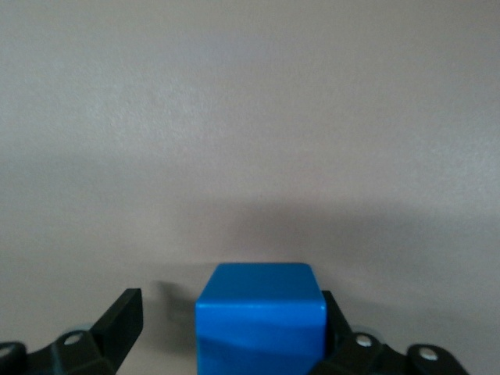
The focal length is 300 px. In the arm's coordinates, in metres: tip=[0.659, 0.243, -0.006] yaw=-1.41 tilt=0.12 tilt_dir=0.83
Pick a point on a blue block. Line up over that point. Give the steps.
Blue block: pixel (262, 317)
Going straight down, the gripper lands at: (232, 298)
Offset right in the picture ≈ 0.018 m
Offset up in the picture ≈ 0.012 m (measured parallel to the ground, though from here the point appears below the landing spot)
Picture right, in the arm's axes = (cos(yaw), sin(yaw)) = (cos(-1.41), sin(-1.41)) = (0.160, -0.987)
Picture up, in the arm's axes = (-sin(yaw), cos(yaw)) = (0.987, 0.160)
Move = offset right × picture right + offset up × picture up = 0.018 × (0.160, -0.987) + 0.012 × (0.987, 0.160) = (0.015, -0.016) m
New position = tip + move = (0.659, 0.243) + (0.015, -0.016) = (0.674, 0.227) m
Length of the move = √(0.015² + (-0.016)²) = 0.022 m
Lined up before moving (within 0.02 m)? 0.022 ≥ 0.02, so no
